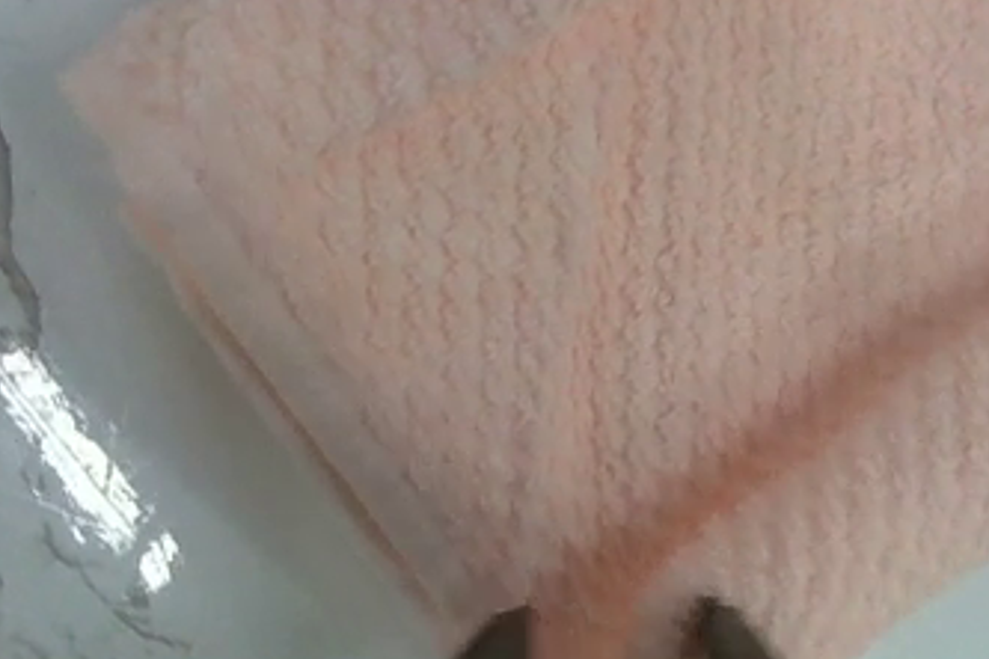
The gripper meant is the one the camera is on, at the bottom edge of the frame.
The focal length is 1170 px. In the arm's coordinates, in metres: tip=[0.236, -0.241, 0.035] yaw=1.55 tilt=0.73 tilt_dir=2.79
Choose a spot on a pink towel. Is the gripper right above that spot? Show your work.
Pink towel: pixel (743, 191)
Going straight down, the gripper lands at: (606, 633)
Gap right in the picture ≈ 0.023 m
Gap up in the picture ≈ 0.057 m
Picture right, in the arm's axes = (cos(yaw), sin(yaw)) = (cos(1.55), sin(1.55)) = (0.021, 1.000)
Picture up, in the arm's axes = (-sin(yaw), cos(yaw)) = (-1.000, 0.021)
Move = gap right × picture right + gap up × picture up = 0.023 × (0.021, 1.000) + 0.057 × (-1.000, 0.021) = (-0.057, 0.024) m
New position = tip + move = (0.236, -0.241) + (-0.057, 0.024) = (0.179, -0.217) m
Distance to move = √((-0.057)² + 0.024²) = 0.062 m
Lined up (within 0.02 m)? 0.062 ≥ 0.02, so no
